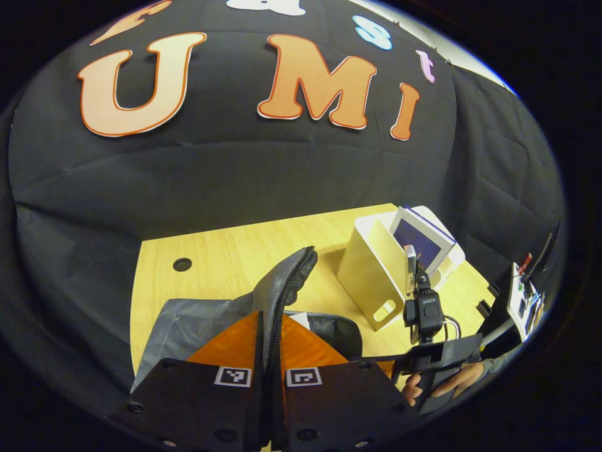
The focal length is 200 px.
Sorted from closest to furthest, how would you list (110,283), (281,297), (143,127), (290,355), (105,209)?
(290,355), (281,297), (143,127), (105,209), (110,283)

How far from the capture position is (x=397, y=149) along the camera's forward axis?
29.58 inches

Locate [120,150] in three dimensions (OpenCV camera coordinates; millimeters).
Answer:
(-427, -221, 307)

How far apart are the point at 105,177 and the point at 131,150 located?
4.74 inches

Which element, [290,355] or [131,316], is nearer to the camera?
[290,355]

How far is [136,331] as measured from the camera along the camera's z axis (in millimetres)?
278

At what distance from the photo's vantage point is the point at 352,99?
507 mm

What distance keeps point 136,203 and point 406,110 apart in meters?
1.049

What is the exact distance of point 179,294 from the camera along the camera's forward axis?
40.6 cm

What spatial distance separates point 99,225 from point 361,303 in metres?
0.814

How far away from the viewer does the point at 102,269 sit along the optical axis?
457mm

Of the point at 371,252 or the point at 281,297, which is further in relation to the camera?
the point at 371,252

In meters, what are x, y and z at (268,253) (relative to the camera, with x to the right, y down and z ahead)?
(-0.096, 0.095, 0.591)

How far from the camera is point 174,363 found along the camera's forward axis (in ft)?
0.171

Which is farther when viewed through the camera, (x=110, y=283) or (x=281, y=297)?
(x=110, y=283)

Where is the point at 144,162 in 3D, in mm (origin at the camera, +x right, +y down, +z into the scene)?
(-382, -191, 368)

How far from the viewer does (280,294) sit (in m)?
0.128

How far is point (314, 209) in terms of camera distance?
2.574 feet

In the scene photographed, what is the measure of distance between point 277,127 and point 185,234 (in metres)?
0.481

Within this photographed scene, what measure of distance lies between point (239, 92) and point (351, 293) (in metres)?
0.643

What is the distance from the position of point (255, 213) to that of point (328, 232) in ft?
0.889

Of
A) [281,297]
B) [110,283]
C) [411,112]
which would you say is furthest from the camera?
[411,112]

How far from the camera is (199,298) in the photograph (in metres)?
0.413
